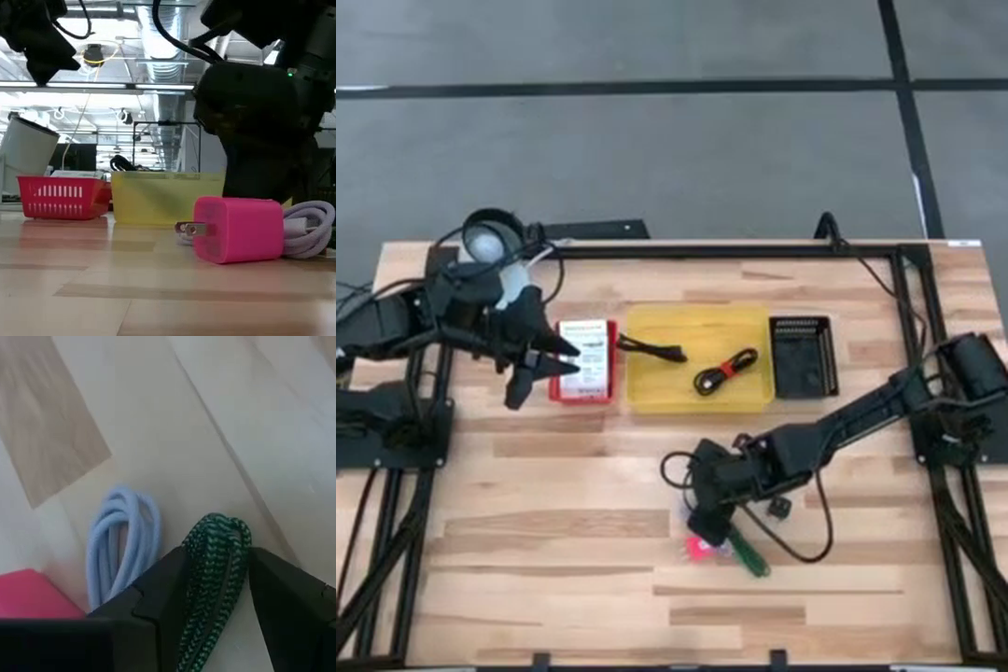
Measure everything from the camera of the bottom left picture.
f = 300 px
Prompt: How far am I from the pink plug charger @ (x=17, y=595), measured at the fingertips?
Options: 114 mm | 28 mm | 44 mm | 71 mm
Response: 71 mm

